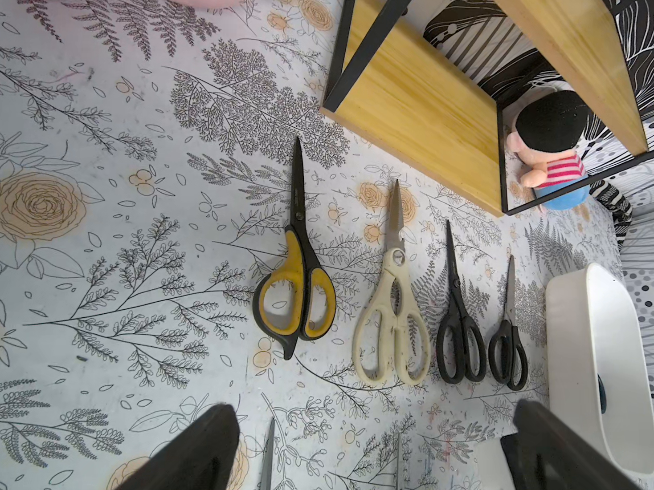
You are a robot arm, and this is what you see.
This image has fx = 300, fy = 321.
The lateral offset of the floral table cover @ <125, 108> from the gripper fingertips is 0.17 m to the left.
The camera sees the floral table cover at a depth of 0.21 m.
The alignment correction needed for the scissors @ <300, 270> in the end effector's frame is 0.05 m to the left and 0.04 m down.
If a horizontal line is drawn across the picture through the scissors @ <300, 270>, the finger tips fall below it.
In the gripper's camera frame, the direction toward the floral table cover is up.
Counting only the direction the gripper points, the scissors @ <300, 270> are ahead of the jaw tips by 0.14 m.
